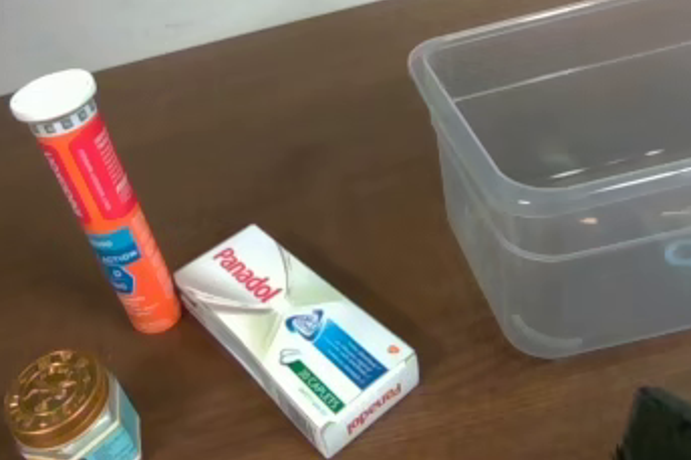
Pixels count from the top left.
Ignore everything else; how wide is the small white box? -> ~2 in
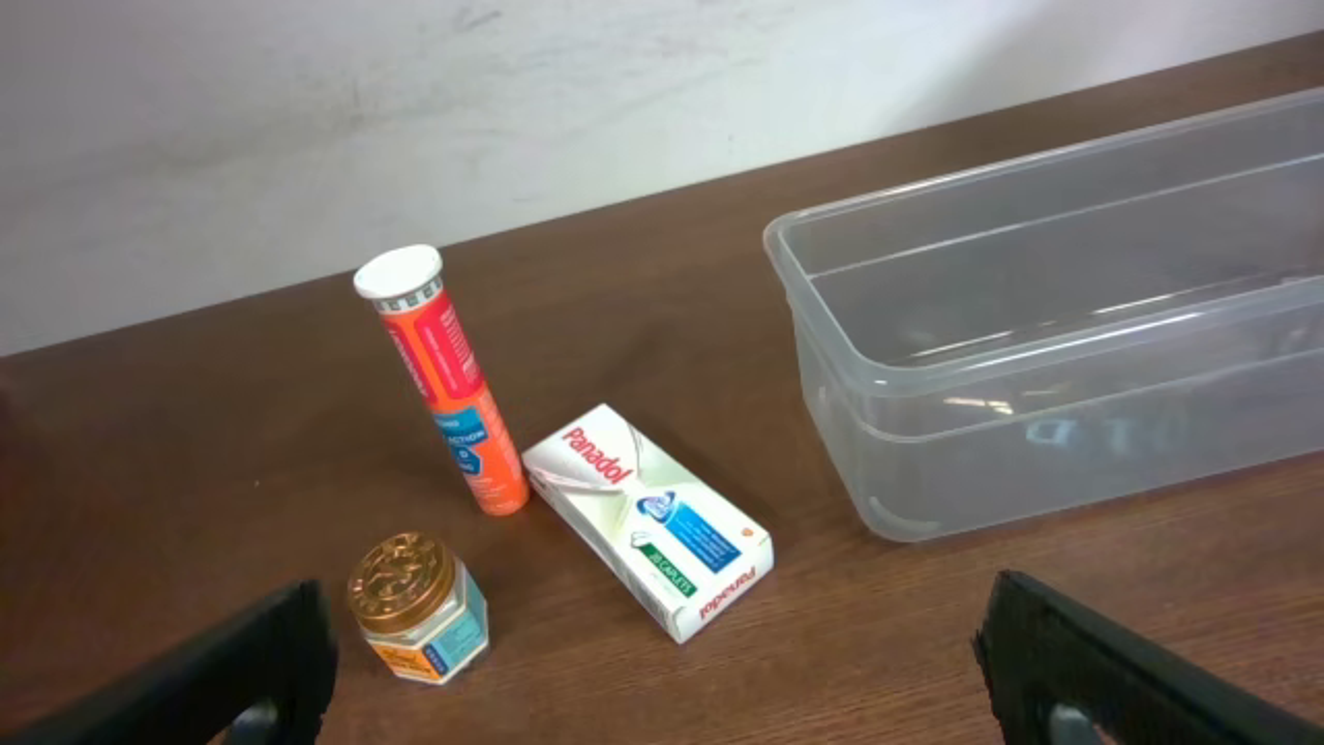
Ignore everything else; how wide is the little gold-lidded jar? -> ~2 in
